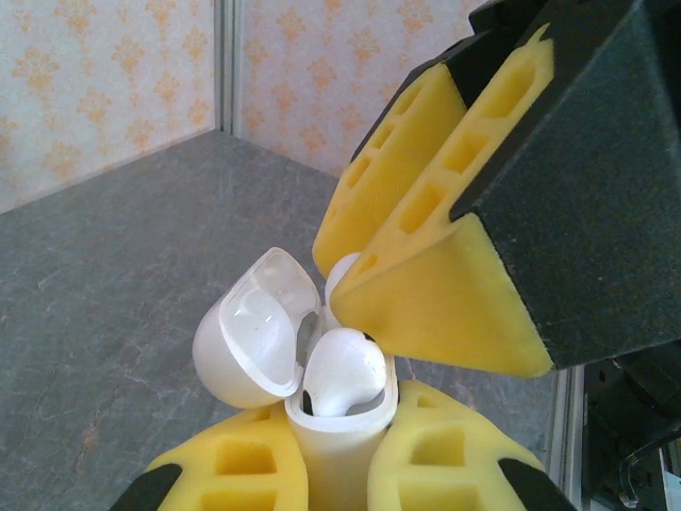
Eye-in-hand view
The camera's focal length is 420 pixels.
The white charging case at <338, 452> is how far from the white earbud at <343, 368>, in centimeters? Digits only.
1.4
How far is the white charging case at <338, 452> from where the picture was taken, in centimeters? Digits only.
7.1
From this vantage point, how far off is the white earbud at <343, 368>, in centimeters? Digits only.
7.4
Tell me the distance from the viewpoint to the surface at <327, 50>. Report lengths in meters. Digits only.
0.717
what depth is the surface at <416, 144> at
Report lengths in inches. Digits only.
4.3
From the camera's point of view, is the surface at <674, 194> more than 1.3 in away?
Yes
